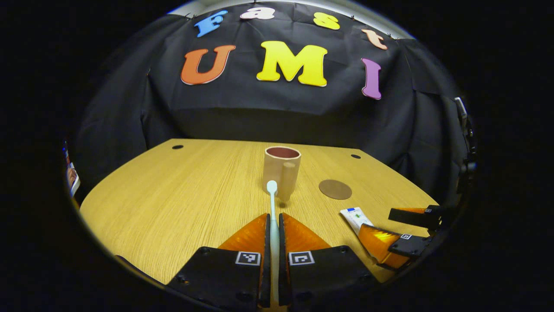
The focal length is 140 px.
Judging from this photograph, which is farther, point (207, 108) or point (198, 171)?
point (207, 108)

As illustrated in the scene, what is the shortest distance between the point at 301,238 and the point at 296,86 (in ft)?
2.198

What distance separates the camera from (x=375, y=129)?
646 millimetres

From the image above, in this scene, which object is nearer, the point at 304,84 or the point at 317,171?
the point at 317,171

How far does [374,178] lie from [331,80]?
55.4 centimetres

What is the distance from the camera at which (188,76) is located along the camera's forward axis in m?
0.489

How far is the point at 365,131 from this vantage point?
0.660m

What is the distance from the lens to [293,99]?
1.922 ft

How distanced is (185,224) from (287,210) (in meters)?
0.193

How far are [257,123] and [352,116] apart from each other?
49.6 cm

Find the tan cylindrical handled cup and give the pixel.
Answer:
(281, 173)

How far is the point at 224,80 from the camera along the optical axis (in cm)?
53.2

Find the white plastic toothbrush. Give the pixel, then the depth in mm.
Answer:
[272, 191], 198 mm

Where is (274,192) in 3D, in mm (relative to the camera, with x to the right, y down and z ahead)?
(-1, 55, 197)

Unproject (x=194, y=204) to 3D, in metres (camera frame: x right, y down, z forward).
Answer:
(-0.158, 0.100, 0.228)

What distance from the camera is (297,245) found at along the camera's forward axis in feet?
0.261

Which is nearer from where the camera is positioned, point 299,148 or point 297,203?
point 297,203

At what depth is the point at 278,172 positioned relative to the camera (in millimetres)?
251

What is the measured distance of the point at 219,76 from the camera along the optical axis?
1.706 feet
